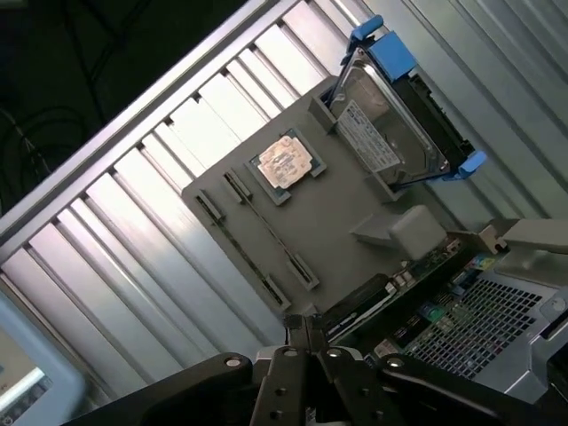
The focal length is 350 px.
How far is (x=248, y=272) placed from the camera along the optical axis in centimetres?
36.2

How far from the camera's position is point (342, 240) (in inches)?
14.38

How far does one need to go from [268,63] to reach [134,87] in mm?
933

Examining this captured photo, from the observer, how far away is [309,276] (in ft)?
1.118

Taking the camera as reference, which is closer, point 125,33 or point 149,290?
point 149,290

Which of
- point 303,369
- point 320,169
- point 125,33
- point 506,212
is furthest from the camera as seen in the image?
point 125,33

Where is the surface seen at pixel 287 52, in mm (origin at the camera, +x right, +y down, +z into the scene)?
(5, -176, 372)

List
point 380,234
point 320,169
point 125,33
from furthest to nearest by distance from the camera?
1. point 125,33
2. point 320,169
3. point 380,234

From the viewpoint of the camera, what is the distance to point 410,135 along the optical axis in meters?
0.230

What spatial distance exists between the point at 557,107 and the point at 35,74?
4.631ft

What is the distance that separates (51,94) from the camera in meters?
1.154

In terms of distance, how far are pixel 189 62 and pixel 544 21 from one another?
0.390 meters

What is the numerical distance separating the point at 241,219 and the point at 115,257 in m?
0.140

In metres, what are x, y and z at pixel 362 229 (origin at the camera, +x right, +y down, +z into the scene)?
(0.078, 0.012, 0.344)

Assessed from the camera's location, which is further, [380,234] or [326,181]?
[326,181]

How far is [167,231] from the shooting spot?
0.368 meters

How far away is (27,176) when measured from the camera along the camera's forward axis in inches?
47.01

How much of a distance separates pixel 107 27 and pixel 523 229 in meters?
1.306

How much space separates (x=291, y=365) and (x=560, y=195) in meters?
0.421

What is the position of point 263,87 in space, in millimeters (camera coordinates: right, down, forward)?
(-21, -138, 371)

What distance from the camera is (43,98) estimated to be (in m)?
1.158

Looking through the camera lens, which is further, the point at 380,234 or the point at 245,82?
the point at 245,82

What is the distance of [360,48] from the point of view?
0.723ft
